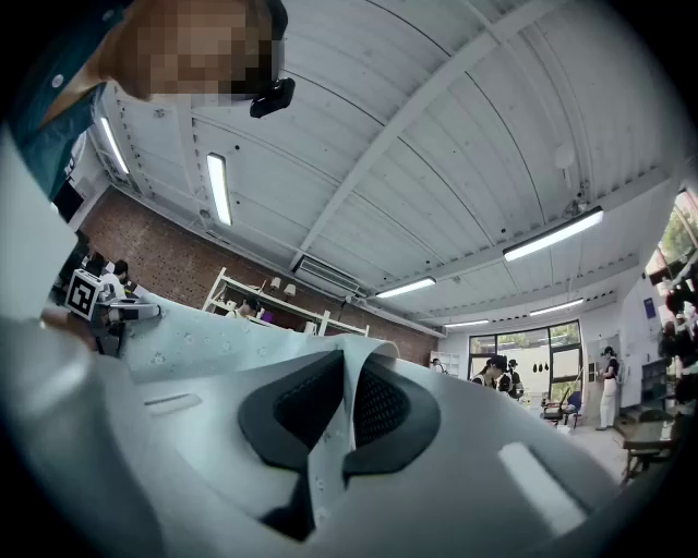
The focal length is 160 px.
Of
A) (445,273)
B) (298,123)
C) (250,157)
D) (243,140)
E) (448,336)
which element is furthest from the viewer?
(448,336)

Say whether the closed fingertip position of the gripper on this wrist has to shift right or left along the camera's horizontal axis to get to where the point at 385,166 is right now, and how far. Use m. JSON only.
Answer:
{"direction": "right", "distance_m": 0.361}

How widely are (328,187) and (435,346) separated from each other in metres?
6.418

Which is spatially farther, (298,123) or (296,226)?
(296,226)

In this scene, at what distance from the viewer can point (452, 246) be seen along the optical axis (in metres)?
2.041

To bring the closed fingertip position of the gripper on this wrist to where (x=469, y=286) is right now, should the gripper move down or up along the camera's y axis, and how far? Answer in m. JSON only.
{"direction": "down", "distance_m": 0.190}

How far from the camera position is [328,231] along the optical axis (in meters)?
2.420

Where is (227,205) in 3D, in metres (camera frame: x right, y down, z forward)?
(-1.591, -0.899, 1.803)

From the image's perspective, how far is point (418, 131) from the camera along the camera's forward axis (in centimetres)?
101.7

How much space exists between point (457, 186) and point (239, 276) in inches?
152.48

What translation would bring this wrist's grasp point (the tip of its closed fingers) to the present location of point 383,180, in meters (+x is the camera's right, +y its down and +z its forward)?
(0.362, -0.993, 1.409)

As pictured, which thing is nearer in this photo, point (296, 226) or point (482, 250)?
point (482, 250)

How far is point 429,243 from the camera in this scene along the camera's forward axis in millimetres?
2123

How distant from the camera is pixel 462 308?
361.1 cm

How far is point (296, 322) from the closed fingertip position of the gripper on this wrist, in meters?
3.528

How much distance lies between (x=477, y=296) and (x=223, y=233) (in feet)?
18.844

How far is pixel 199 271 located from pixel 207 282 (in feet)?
0.982

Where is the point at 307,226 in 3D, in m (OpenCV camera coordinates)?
(-0.623, -0.720, 2.414)

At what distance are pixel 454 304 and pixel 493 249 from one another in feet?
7.475

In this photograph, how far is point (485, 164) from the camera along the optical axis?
1.031 meters

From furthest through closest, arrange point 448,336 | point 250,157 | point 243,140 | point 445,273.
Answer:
point 448,336 → point 445,273 → point 250,157 → point 243,140

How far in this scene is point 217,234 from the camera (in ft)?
9.658

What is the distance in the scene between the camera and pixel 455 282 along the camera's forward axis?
276.8 cm

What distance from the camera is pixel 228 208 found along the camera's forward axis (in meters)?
1.876

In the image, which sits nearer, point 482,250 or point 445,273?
point 482,250

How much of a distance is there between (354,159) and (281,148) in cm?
76.9

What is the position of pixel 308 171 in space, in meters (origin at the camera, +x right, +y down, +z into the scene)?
(-0.432, -1.103, 1.595)
